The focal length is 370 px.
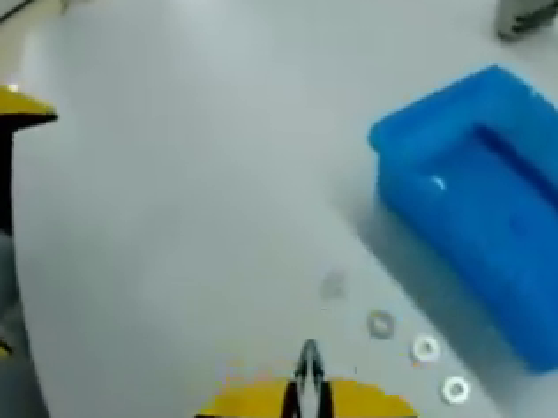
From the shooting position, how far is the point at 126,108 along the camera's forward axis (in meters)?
0.322

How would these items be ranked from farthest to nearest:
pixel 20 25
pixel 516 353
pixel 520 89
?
1. pixel 20 25
2. pixel 520 89
3. pixel 516 353

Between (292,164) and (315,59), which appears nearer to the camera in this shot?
(292,164)

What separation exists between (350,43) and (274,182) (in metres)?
0.176

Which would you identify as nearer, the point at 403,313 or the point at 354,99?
the point at 403,313

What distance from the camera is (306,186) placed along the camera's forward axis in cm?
24.4

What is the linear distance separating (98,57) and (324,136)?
314 mm

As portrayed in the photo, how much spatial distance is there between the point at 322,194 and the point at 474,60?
0.685 ft

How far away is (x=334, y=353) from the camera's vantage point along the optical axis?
0.184 metres

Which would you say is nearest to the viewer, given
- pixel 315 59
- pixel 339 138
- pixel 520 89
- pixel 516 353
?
pixel 516 353

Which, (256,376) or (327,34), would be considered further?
(327,34)

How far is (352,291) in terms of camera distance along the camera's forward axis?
201mm

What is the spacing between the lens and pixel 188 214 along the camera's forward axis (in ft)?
0.804

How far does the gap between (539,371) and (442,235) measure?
0.094 meters

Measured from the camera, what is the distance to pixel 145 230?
0.243 meters

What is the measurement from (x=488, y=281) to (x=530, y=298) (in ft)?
0.096

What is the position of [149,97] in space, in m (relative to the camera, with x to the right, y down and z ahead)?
(-0.122, -0.102, 0.324)

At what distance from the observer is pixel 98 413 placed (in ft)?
0.588

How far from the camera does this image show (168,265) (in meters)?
0.226

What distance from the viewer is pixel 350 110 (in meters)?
0.277

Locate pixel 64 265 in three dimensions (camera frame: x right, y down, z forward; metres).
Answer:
(-0.155, 0.041, 0.237)

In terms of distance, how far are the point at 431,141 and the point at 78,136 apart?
0.301m

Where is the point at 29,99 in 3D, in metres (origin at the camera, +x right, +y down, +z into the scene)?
(-0.149, -0.062, 0.179)
